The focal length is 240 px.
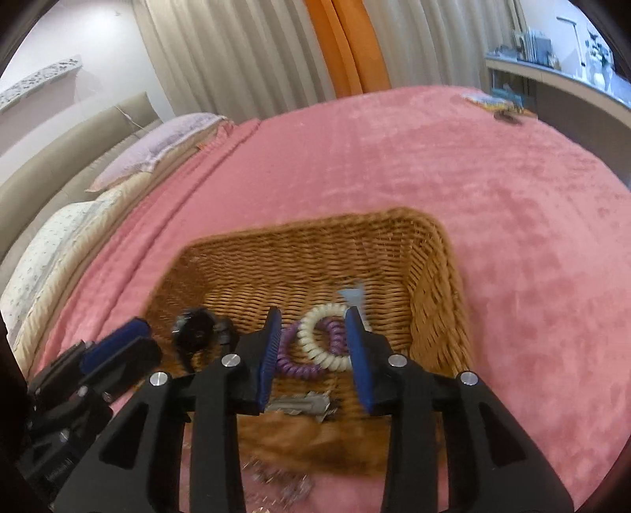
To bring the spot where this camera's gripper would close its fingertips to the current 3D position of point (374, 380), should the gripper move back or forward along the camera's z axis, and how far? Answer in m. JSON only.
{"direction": "back", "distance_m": 0.055}

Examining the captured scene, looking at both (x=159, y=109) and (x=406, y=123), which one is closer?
(x=406, y=123)

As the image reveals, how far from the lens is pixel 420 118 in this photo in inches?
21.05

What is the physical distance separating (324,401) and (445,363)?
0.083 meters

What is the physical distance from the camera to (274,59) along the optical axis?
52.49 inches

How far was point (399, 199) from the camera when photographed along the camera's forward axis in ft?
0.997

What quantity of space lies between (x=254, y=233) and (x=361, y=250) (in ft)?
0.347

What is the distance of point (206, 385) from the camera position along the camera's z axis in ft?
0.207

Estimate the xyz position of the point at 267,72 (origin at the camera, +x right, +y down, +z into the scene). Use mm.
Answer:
(-349, -1378, 1411)

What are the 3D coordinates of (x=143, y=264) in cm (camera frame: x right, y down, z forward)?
(-35.4, 1.7, 41.4)

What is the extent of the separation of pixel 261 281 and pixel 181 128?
3.469ft

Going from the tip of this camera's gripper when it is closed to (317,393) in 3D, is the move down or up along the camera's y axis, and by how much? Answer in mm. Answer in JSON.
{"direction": "down", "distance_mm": 61}

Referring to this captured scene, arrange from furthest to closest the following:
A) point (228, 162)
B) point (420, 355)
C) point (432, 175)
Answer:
1. point (228, 162)
2. point (432, 175)
3. point (420, 355)

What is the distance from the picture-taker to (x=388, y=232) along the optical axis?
0.198m

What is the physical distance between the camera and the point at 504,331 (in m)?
0.146

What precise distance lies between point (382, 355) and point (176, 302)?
24.1 centimetres

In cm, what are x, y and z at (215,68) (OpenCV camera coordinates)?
(-79.2, -149.9, 138.1)

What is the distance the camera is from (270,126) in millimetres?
964

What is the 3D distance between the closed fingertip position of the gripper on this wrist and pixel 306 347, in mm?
40

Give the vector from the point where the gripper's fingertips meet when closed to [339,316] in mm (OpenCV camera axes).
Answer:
(17, 8, 49)

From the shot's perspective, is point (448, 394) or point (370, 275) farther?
point (370, 275)

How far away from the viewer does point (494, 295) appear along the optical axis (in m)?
0.170

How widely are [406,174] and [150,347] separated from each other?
0.381m

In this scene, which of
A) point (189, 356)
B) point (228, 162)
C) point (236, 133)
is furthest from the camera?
point (236, 133)

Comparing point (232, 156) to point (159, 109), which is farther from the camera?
point (159, 109)

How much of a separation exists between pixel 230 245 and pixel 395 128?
490mm

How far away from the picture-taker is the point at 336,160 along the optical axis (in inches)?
17.98
